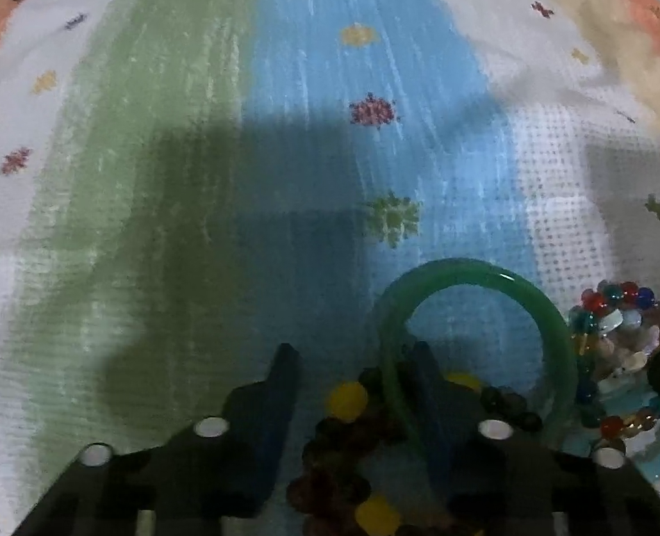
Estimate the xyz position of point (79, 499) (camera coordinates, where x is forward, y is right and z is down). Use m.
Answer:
(0.056, -0.050, 0.045)

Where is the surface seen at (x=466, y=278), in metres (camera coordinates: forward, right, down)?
(0.136, 0.049, 0.004)

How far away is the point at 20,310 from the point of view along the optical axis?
0.419 feet

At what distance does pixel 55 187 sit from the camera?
14.9cm

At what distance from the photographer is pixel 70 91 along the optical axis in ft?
0.556

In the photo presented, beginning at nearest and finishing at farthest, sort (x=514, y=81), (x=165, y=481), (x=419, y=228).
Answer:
1. (x=165, y=481)
2. (x=419, y=228)
3. (x=514, y=81)

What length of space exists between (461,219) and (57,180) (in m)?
0.181

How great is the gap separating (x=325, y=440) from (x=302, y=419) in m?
0.013

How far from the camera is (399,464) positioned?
4.66 inches

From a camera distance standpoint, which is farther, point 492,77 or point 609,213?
point 492,77

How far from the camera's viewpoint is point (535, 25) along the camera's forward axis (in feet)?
0.639

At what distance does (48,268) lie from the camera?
135 mm

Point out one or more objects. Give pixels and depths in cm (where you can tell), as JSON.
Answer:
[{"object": "brown-and-yellow bead bracelet", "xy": [345, 490]}, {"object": "green bangle", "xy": [478, 279]}, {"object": "striped cloth", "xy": [191, 107], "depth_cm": 16.4}]

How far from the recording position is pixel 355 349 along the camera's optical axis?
13.1 centimetres

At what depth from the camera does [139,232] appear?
0.142 meters

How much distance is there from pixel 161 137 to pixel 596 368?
203 mm

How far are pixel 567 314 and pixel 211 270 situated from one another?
0.136 meters

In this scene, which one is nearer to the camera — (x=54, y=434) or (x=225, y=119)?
(x=54, y=434)
